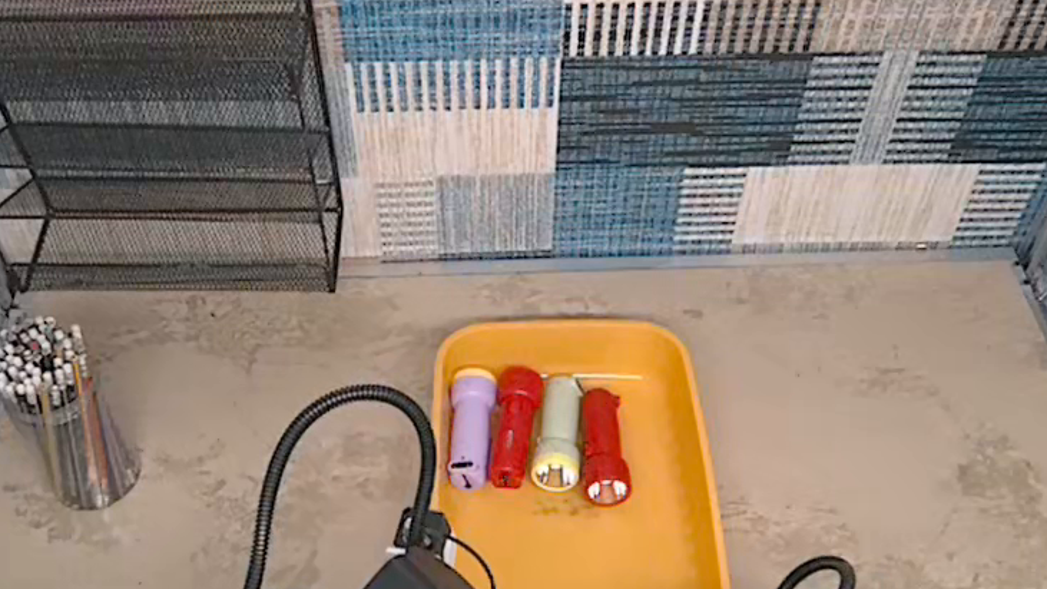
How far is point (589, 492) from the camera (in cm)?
100.2
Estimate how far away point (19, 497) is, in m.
1.05
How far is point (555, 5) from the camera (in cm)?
101.7
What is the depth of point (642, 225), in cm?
124.2
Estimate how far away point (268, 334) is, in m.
1.17
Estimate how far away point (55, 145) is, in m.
1.13
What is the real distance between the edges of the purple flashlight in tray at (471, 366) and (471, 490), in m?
0.13
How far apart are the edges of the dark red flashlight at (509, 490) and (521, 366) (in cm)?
13.0
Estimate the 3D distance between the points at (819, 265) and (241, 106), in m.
0.65
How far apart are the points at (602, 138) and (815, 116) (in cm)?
22.1
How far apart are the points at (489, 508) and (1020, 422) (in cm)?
54.2
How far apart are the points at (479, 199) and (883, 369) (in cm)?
46.6
